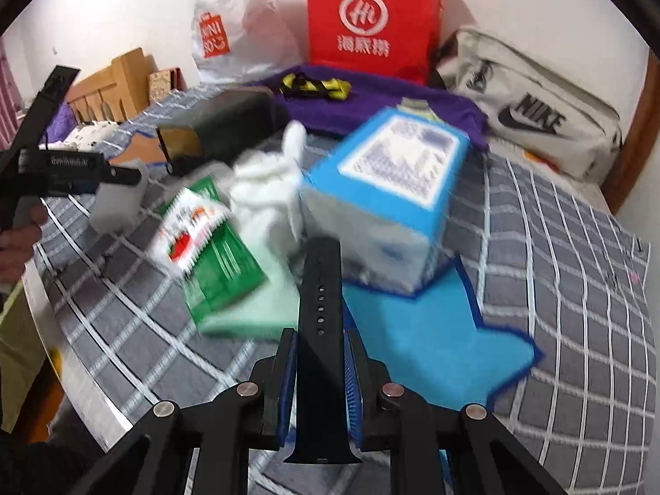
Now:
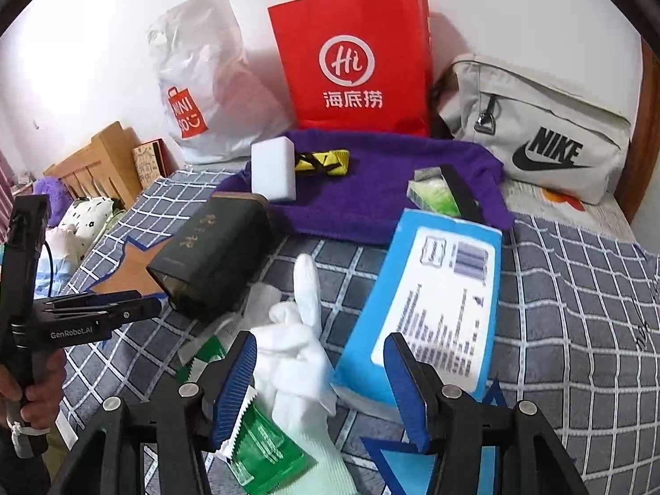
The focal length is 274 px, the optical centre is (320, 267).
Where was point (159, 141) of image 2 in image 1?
[177, 70]
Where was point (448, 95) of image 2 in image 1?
[448, 58]
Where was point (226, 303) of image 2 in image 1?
[220, 160]
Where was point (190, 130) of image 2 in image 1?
[214, 51]
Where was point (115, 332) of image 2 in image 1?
[108, 194]
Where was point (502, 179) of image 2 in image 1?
[485, 130]
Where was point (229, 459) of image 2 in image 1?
[187, 274]
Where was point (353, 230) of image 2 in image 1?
[343, 124]
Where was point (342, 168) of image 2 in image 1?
[342, 94]
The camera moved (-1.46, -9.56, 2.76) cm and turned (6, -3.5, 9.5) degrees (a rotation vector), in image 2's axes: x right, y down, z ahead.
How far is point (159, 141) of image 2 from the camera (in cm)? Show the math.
Match in image 1: (177, 70)
Lens distortion: too large to triangulate
Depth by eye ≈ 71.1 cm
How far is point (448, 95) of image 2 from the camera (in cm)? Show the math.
Match in image 1: (448, 58)
Lens distortion: too large to triangulate
Depth by eye ≈ 33.8 cm
